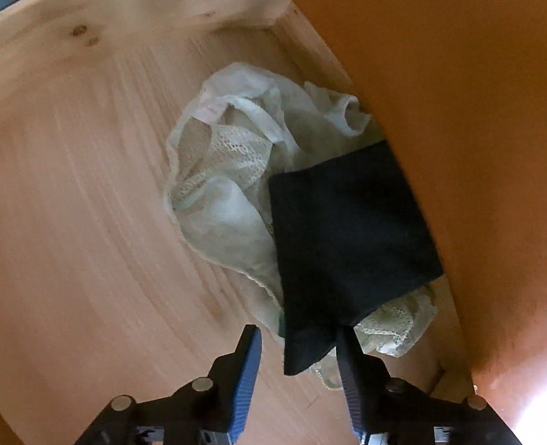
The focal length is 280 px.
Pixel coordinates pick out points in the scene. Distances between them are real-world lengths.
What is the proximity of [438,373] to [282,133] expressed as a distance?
0.793 ft

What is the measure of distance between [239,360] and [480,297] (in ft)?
0.264

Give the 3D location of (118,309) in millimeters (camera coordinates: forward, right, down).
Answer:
(109, -73, 37)

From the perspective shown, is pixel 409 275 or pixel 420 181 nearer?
pixel 420 181

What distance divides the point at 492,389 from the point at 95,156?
0.196 m

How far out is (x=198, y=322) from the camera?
0.414ft

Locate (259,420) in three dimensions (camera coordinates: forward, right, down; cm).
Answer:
(12.8, -1.1, 11.1)

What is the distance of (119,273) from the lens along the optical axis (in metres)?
0.113

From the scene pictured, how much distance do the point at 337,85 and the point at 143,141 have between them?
0.427 feet

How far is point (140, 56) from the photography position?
13.1 cm

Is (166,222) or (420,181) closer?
(420,181)

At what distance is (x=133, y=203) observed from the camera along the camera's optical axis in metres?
0.122

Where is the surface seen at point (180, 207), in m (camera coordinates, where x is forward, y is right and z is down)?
(0.129, -0.045, -0.008)

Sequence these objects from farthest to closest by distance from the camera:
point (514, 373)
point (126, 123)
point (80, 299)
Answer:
1. point (126, 123)
2. point (80, 299)
3. point (514, 373)

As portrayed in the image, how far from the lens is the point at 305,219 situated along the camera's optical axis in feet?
0.470

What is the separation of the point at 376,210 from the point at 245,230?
0.073 meters

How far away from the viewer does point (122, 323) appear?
10.9cm

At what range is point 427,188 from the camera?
5.9cm

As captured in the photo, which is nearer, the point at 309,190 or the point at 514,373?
the point at 514,373

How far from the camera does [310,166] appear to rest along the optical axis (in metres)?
0.150

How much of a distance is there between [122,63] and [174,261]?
0.394 feet

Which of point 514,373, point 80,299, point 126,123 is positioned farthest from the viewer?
point 126,123

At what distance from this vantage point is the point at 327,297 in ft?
0.423
